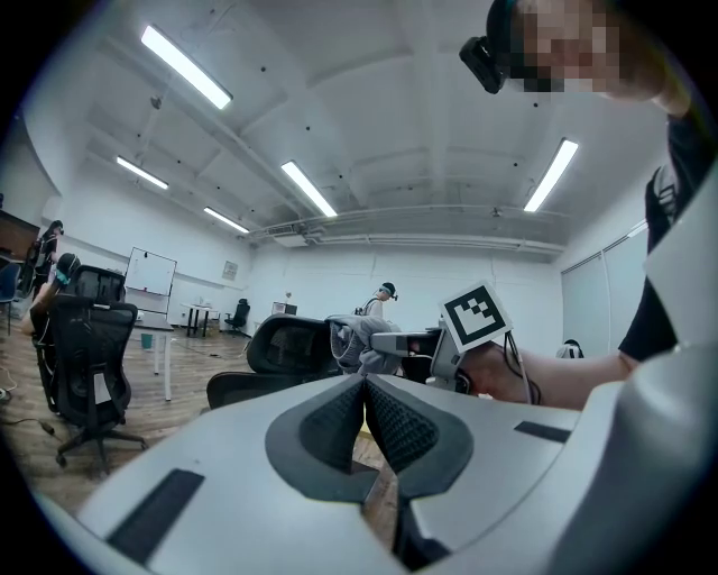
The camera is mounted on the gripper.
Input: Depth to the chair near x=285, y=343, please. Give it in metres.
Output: Its depth is about 0.42 metres.
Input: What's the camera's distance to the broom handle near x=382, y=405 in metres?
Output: I can't find the broom handle in this picture.
